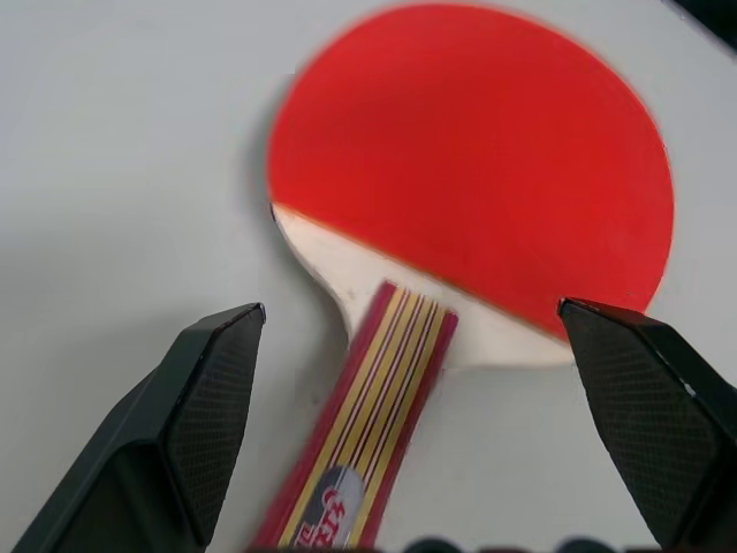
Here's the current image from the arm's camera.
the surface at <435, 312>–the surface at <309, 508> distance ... 7.0 centimetres
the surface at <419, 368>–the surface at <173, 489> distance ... 9.2 centimetres
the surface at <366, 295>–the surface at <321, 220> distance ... 3.1 centimetres
